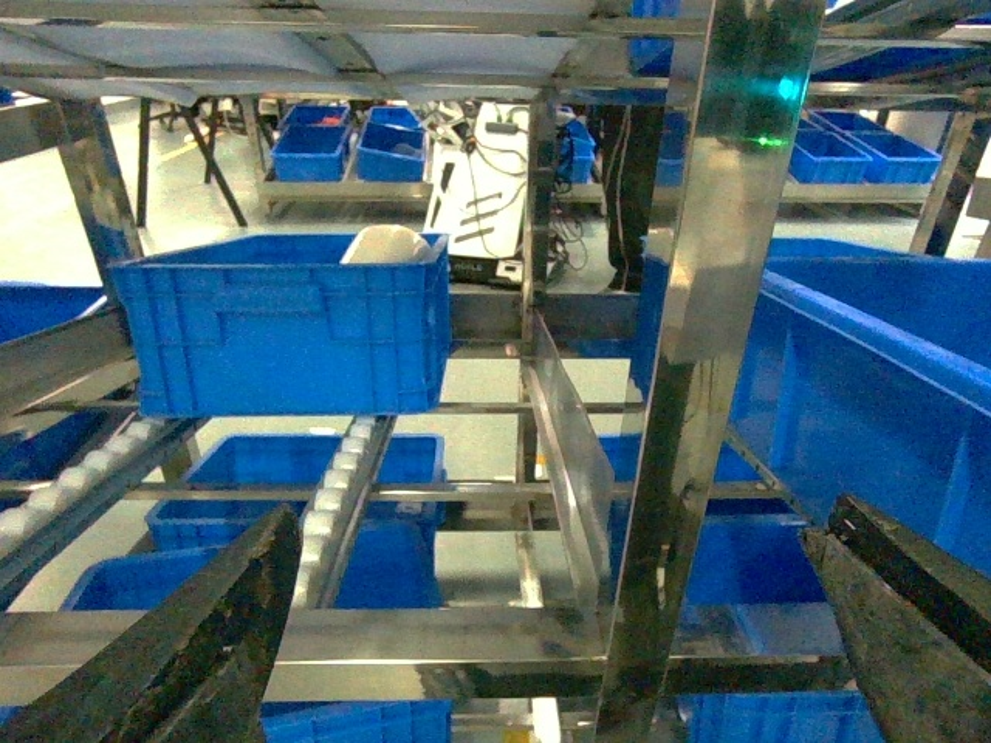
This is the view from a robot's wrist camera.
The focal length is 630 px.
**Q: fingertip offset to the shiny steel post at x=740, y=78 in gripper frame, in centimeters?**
7.0 centimetres right, 5.3 centimetres up, 15.8 centimetres forward

